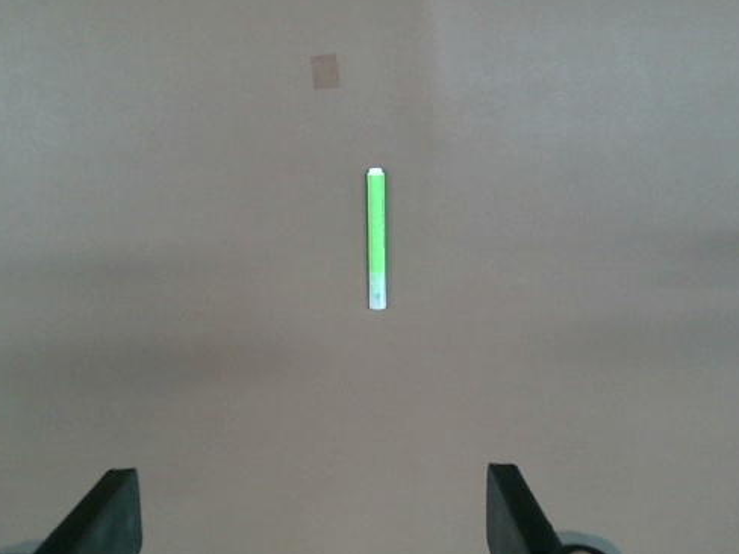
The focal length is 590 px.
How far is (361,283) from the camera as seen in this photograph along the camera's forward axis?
561 millimetres

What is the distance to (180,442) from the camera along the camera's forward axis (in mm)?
583

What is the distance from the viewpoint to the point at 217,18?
1.665 feet

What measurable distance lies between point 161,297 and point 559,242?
0.383 meters

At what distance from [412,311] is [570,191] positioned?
187mm

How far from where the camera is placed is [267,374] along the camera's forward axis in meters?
0.574

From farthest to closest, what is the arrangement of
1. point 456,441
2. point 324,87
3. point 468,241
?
point 456,441 > point 468,241 > point 324,87

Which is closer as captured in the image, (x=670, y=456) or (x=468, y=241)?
(x=468, y=241)

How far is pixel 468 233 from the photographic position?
0.558m

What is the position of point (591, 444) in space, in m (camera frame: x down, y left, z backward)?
(0.170, -0.225, -0.607)

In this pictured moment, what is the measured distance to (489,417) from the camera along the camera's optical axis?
595 mm

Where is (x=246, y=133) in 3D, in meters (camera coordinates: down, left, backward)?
(-0.131, 0.113, -0.529)

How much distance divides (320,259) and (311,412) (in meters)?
0.153

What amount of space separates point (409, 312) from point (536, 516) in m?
0.446

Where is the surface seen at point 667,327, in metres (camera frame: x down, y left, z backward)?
(0.050, -0.293, -0.587)

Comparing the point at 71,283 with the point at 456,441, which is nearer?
the point at 71,283

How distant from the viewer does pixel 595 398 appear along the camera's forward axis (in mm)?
597

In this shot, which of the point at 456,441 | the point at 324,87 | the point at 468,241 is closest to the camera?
the point at 324,87

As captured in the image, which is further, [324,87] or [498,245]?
[498,245]

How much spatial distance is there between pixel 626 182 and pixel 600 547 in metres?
0.379

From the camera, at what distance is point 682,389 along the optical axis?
1.970 feet

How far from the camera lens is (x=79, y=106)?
51.6 cm

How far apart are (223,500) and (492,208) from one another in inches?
15.58
